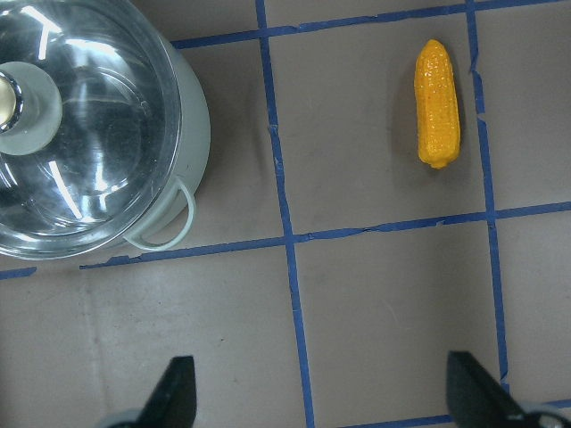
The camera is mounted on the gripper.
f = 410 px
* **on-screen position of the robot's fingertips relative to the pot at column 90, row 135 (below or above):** below
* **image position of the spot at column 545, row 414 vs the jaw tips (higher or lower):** lower
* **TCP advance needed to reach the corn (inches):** 11.7
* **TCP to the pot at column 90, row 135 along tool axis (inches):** 8.8
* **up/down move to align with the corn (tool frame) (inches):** 5.6 up
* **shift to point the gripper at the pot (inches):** 7.4 left, then 4.1 up
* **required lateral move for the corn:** right
